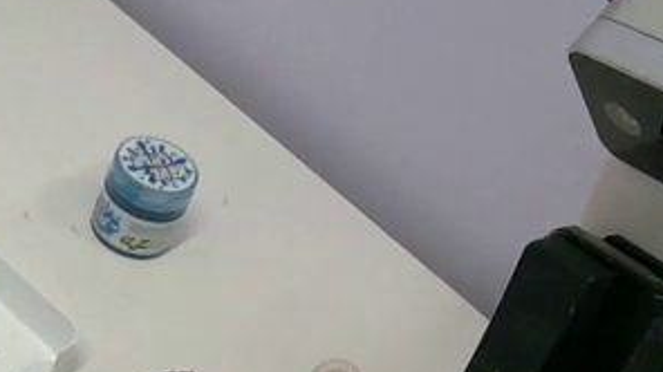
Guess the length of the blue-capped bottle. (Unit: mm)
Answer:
90 millimeters
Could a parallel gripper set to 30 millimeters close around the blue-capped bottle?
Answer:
No
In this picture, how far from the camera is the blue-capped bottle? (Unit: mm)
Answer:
638 millimeters
